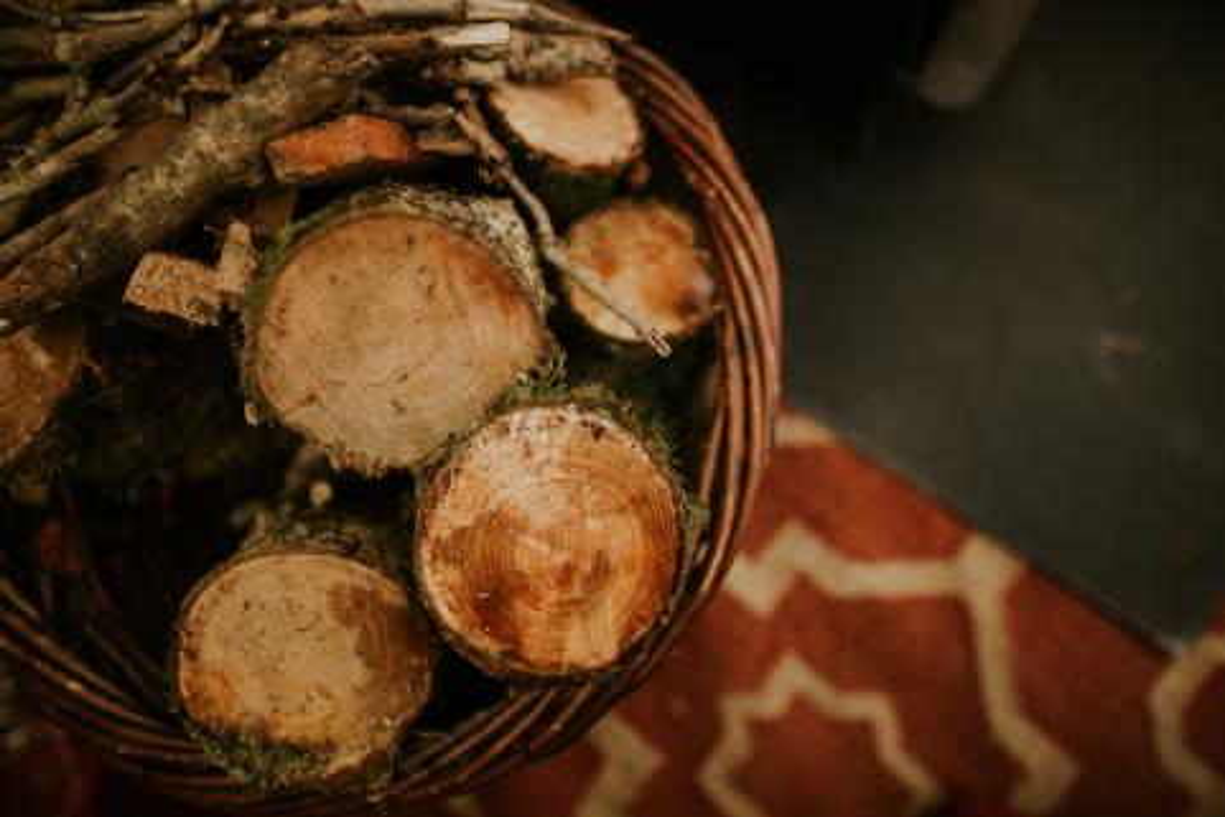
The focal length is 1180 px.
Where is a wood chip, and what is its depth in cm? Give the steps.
Pixel: (177, 288)
Endpoints: (133, 273), (220, 304)
Apparent size = √((220 - 133)² + (304 - 273)²) = 92 px
Actual size ≈ 3.6 cm
Depth = focal length · actual size / apparent size = 1180 · 3.6 / 92 = 46.2 cm
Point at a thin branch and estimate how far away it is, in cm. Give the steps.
Pixel: (546, 222)
Endpoints: (457, 95), (660, 355)
Apparent size = √((660 - 457)² + (355 - 95)²) = 330 px
Actual size ≈ 13.4 cm
Depth = focal length · actual size / apparent size = 1180 · 13.4 / 330 = 47.9 cm
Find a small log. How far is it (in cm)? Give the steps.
Pixel: (396, 324)
Endpoints: (263, 413), (528, 237)
Apparent size = √((528 - 263)² + (413 - 237)²) = 318 px
Actual size ≈ 11.7 cm
Depth = focal length · actual size / apparent size = 1180 · 11.7 / 318 = 43.4 cm
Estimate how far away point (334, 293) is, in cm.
42.9
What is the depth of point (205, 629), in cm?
46.3
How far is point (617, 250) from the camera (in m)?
0.52
